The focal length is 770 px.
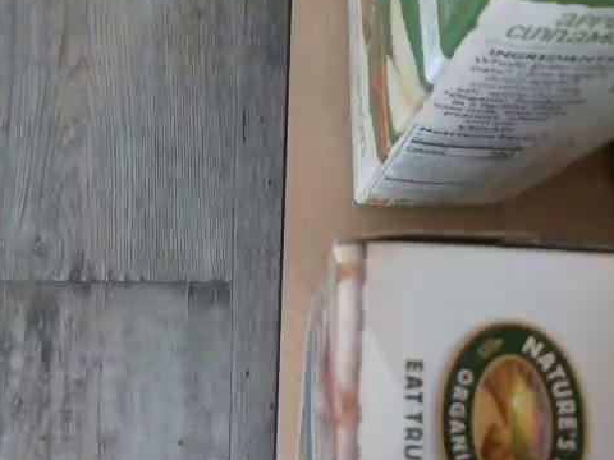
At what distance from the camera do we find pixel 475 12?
138mm

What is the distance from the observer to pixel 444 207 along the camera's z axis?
32.3 cm

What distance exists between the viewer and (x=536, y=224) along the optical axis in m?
0.33

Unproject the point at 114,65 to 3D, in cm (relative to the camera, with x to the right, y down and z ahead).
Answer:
(-10.3, -8.8, 41.7)

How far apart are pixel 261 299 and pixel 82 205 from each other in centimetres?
10.6

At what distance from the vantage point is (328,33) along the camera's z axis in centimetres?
33.7

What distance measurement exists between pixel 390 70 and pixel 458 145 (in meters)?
0.03

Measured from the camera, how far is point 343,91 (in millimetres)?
333

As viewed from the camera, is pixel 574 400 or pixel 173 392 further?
pixel 173 392

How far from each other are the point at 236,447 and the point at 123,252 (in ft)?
0.38

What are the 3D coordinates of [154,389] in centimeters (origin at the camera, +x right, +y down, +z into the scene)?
(-7.7, 8.0, 38.9)

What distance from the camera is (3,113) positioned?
41.2cm

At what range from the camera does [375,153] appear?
0.25 metres

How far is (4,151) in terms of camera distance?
40.8 cm

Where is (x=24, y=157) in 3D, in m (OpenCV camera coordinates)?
(-0.148, -0.038, 0.408)

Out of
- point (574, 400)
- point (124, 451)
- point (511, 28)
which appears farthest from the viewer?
point (124, 451)

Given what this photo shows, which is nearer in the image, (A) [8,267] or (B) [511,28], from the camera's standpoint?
(B) [511,28]

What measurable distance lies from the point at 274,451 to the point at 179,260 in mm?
109

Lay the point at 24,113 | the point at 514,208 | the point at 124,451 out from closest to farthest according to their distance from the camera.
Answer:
the point at 514,208
the point at 124,451
the point at 24,113

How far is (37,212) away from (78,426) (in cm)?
11.1

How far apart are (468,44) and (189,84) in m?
0.29

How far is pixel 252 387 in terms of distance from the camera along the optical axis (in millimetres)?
390

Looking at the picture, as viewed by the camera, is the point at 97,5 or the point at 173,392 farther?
the point at 97,5
